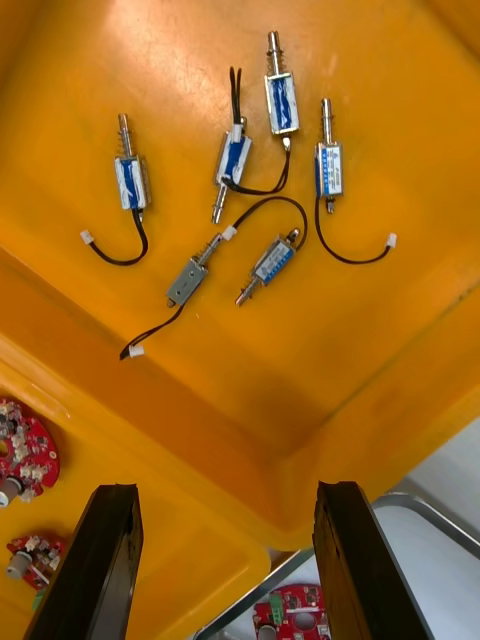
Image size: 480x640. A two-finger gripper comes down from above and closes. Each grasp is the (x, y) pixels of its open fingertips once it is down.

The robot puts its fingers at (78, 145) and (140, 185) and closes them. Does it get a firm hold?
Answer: No

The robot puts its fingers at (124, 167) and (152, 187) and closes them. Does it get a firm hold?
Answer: No

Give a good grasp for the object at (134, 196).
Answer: [[105, 182], [165, 176]]

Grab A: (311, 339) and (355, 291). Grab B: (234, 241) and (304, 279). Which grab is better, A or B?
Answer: B

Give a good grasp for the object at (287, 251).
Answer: [[250, 241], [293, 276]]

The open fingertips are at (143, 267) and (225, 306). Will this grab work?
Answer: Yes

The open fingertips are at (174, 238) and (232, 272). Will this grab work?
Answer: Yes

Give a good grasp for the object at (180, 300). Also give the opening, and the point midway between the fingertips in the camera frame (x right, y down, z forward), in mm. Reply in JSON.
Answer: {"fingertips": [[159, 239], [229, 301]], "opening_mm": 60, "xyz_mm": [-23, -25, 256]}

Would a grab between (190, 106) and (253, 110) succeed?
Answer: No

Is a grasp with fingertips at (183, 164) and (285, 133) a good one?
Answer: No

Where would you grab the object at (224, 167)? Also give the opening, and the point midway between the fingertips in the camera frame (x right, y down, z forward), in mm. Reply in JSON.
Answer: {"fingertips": [[200, 164], [268, 175]], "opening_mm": 41, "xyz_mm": [2, -84, 235]}

